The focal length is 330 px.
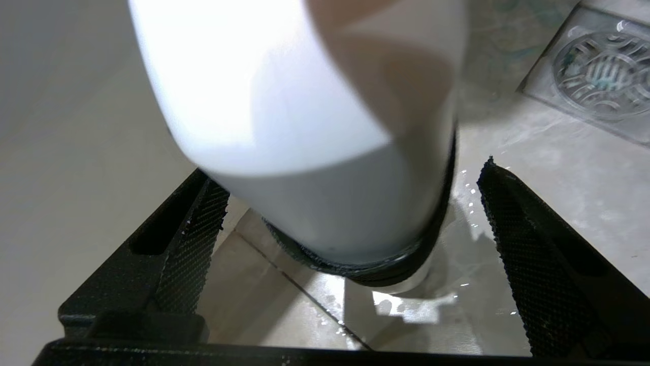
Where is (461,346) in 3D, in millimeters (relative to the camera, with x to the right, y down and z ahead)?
(97, 116, 232)

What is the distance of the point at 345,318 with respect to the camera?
25.8 cm

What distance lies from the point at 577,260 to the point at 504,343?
185 mm

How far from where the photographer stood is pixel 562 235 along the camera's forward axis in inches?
3.22

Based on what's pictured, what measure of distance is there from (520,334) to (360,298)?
0.377 ft

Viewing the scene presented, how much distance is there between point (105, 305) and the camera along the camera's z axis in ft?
0.209

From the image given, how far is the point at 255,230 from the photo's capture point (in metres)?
0.301

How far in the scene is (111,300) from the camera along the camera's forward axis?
0.213 ft

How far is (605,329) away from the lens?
0.203 feet

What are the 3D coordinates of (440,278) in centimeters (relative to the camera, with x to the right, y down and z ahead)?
(8.9, 7.4, 25.6)

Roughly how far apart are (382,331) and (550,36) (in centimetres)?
30.3

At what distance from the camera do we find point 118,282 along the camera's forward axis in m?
0.068

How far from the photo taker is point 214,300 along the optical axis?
11.16 inches

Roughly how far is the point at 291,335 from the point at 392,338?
0.256 ft

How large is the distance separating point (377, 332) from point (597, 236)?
17.3 cm

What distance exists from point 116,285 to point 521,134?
0.991 ft

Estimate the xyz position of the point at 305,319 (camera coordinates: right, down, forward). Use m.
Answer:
(-0.017, 0.108, 0.261)

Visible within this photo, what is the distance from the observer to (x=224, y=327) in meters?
0.273
